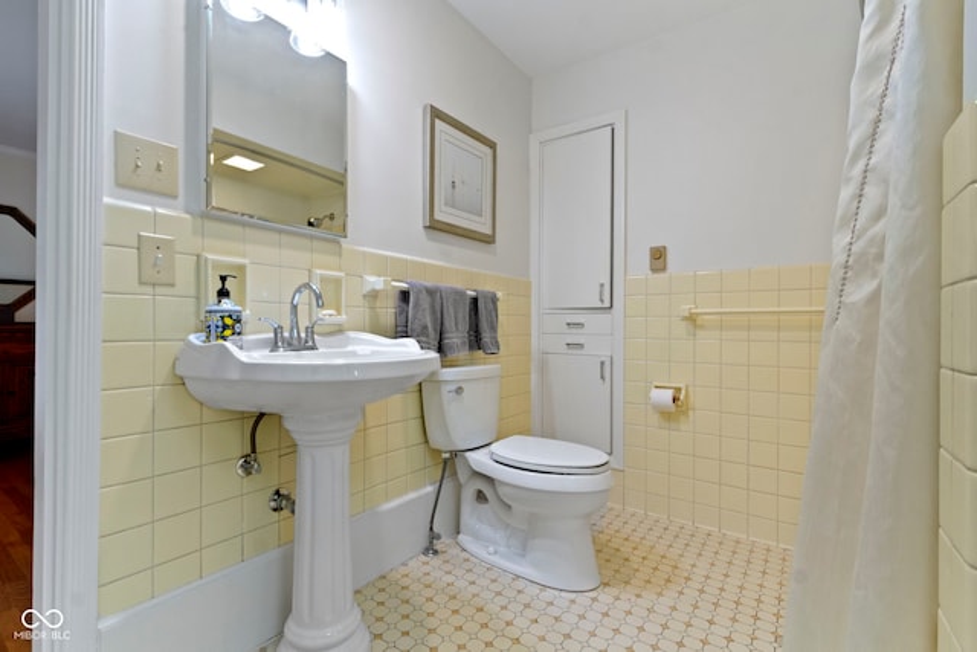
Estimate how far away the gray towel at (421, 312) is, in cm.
164.7
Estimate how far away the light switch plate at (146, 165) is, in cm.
105.3
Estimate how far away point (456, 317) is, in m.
1.79
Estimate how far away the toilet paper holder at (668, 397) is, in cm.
201.0
